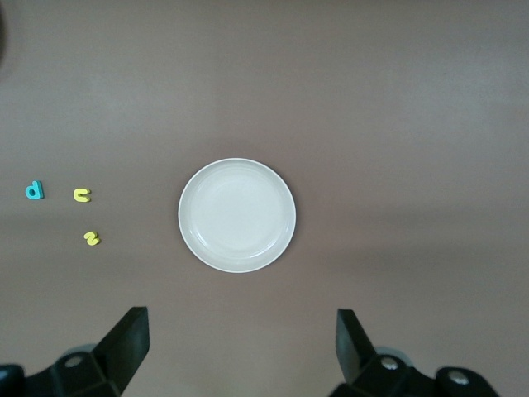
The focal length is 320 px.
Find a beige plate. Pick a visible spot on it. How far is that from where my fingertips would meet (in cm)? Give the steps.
Where the fingertips would meet: at (245, 316), depth ≈ 16.4 cm
Beige plate: at (237, 215), depth ≈ 55.8 cm
Forward = object depth - fingertip depth = 55.8 - 16.4 = 39.4 cm
Right of the fingertips ≈ -4.0 cm
Down from the fingertips ≈ -3.3 cm
Total distance = sqrt(forward^2 + right^2 + down^2) = sqrt(39.4^2 + (-4.0)^2 + (-3.3)^2) = 39.7 cm
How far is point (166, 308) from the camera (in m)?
0.596
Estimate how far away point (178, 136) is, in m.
0.541
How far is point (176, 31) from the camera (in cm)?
51.2
